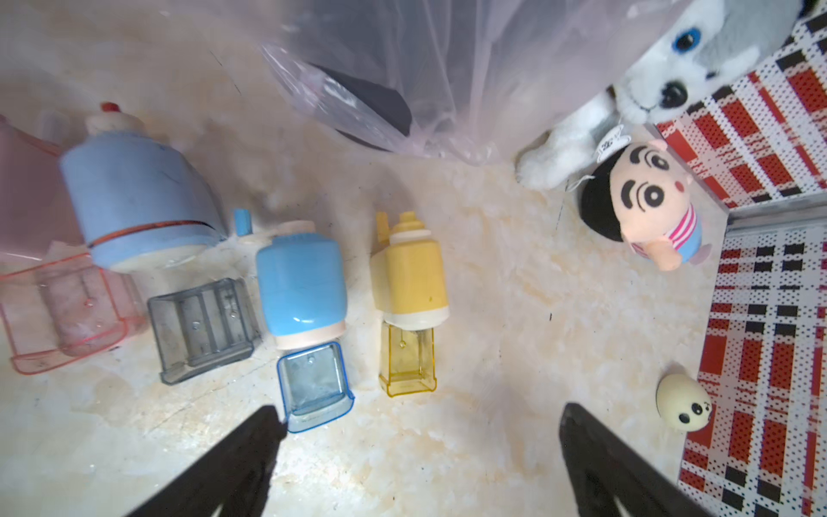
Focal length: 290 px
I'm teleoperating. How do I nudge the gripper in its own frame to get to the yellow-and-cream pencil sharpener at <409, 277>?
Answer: 0.6 cm to the left / 2.5 cm down / 12.7 cm forward.
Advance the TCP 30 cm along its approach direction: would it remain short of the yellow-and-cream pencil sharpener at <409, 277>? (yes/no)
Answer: No.
